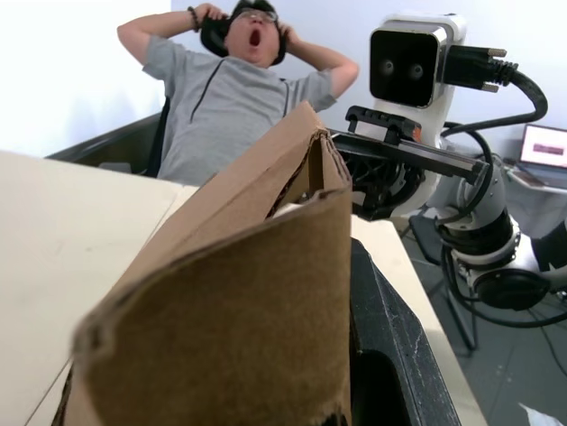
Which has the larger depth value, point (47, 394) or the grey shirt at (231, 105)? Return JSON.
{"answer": "grey shirt at (231, 105)"}

